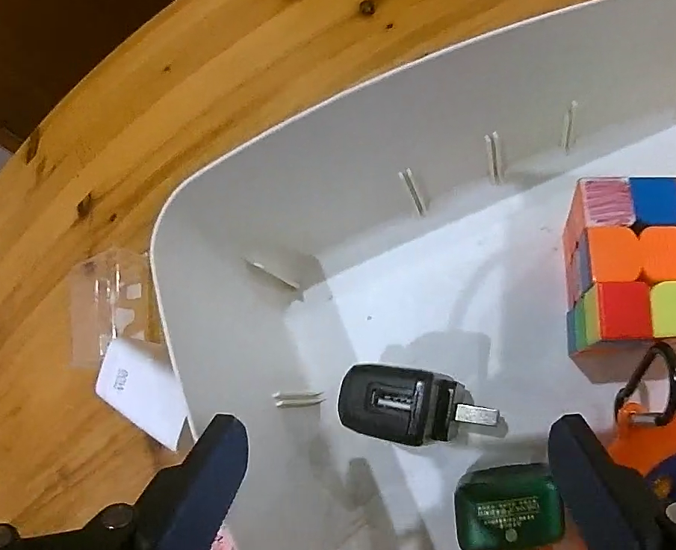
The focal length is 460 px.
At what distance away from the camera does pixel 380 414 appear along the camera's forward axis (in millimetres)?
132

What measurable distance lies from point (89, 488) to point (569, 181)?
322 millimetres

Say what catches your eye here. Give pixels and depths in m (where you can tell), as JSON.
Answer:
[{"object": "colourful puzzle cube", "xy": [654, 264], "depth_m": 0.118}, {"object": "white card-like block", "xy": [139, 398], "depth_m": 0.173}, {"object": "clear plastic case", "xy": [109, 309]}, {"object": "round wooden table", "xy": [243, 47], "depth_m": 0.284}, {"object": "black USB adapter", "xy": [400, 406], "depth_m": 0.130}, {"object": "white plastic bin", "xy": [542, 47], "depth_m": 0.130}]

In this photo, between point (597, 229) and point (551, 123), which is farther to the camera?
point (551, 123)

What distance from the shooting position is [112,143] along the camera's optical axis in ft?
1.002

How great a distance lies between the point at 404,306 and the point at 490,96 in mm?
96

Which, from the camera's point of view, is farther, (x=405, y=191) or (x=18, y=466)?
(x=18, y=466)

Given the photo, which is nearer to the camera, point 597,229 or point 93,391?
point 597,229

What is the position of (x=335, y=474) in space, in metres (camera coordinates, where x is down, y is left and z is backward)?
(0.083, 0.002, -0.179)

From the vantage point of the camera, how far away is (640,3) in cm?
11.5

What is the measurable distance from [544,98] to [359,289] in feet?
0.375

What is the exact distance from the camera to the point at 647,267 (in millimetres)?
118

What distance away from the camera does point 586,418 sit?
0.526 ft

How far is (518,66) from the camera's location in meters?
0.136

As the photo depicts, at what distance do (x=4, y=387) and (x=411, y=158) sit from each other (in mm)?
349

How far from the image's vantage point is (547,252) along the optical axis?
183 mm

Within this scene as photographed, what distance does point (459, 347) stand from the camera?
18.6cm

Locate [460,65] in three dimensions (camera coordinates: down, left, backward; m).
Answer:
(-0.067, -0.037, -0.131)
